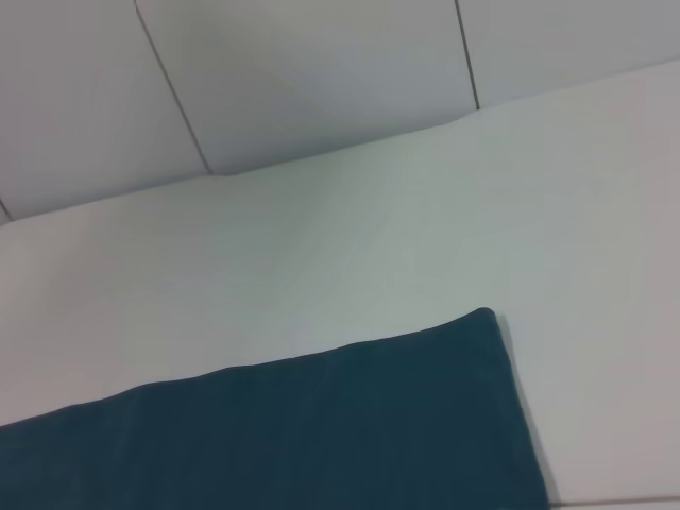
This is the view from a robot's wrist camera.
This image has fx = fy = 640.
For this image, determine the depth of the point at (84, 335). Report lengths in millimeters.
Answer: 651
For this image, determine the depth of the point at (72, 270). Report lengths in millimeters.
Answer: 807
For this image, determine the depth of the point at (644, 304). Report lengths in millimeters.
Answer: 436
For this image, determine the depth of the point at (561, 302). Report lengths in millimeters.
Answer: 464
For this image, determine the depth of the point at (409, 454). Report lengths in millimeters.
Answer: 385
For this image, determine the depth of the point at (643, 412). Report lengths in millimeters.
Answer: 361
Report the depth value at the point at (600, 158). Report lengths in millimeters.
Answer: 627
Distance, the point at (72, 270) to the point at (84, 335)? Report lengths in millimeters.
Answer: 184
